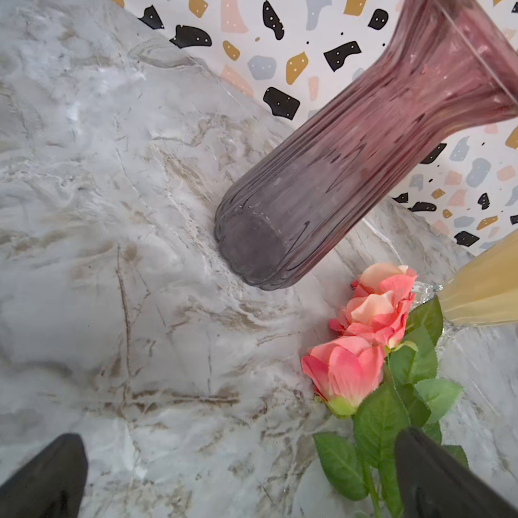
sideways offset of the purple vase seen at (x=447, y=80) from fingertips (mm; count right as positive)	+105
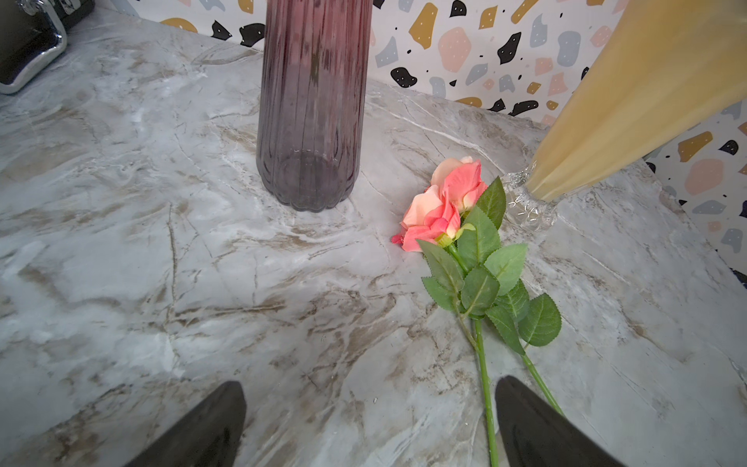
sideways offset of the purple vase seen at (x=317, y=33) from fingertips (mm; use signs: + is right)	-32
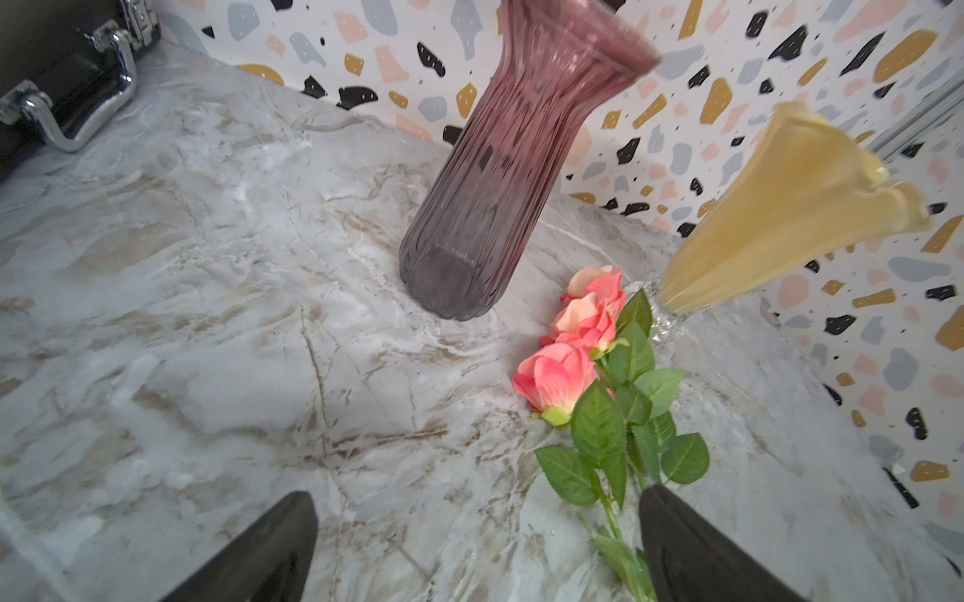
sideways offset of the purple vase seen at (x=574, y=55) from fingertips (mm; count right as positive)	+47
